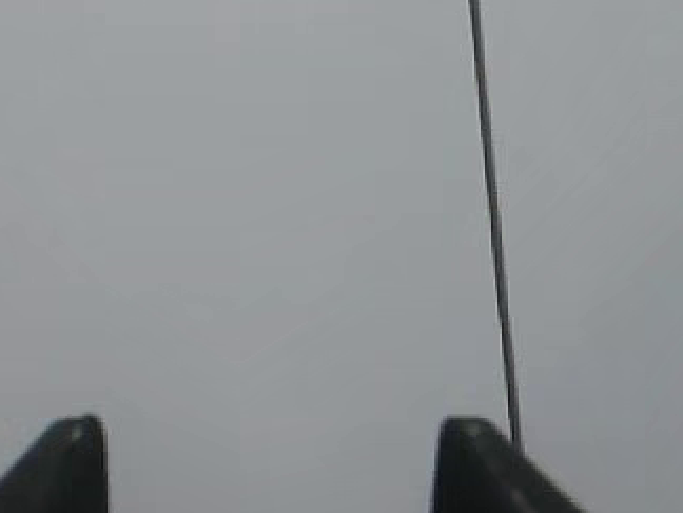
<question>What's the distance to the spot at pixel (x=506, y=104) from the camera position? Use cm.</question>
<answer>~40.5 cm</answer>
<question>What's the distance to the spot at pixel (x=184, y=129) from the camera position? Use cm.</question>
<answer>~38.4 cm</answer>
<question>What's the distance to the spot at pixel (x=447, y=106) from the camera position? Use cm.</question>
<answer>~40.1 cm</answer>
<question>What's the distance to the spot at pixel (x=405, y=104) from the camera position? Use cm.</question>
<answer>~39.8 cm</answer>
